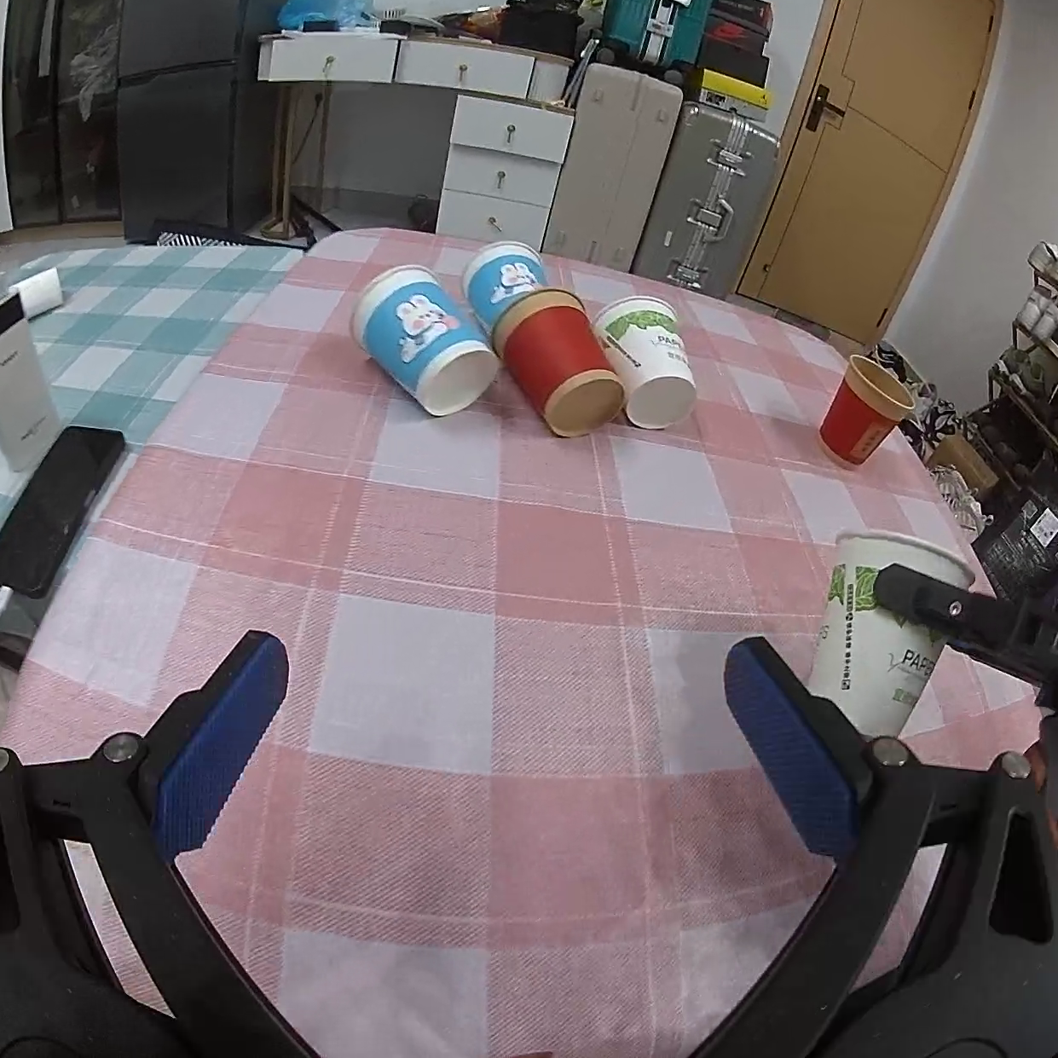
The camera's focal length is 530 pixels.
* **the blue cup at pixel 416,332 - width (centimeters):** 6
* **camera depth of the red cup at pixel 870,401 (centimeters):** 36
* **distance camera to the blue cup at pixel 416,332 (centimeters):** 31
